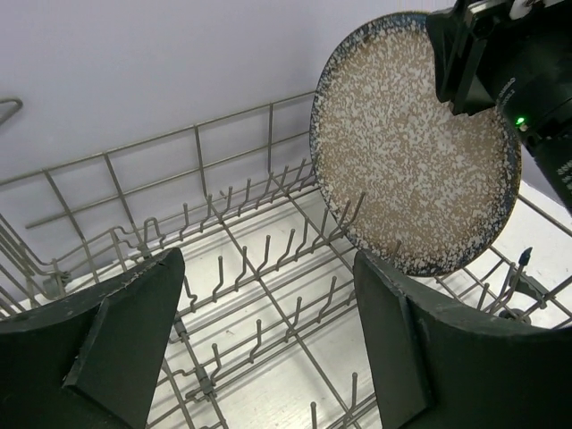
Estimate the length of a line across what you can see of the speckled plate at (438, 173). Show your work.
Real span ≈ 26.4 cm
Edges: (334, 53), (480, 253)
Span in the image = sqrt((480 - 334)^2 + (253 - 53)^2) = 248 px
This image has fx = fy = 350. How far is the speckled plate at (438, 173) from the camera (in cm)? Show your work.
Distance from the camera = focal length * real span / span in the image = 350 * 26.4 / 248 = 37.3 cm
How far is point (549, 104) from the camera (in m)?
0.183
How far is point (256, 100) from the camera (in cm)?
45.5
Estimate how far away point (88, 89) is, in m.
0.335
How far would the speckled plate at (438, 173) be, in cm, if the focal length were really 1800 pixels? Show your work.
Distance from the camera = focal length * real span / span in the image = 1800 * 26.4 / 248 = 191.6 cm
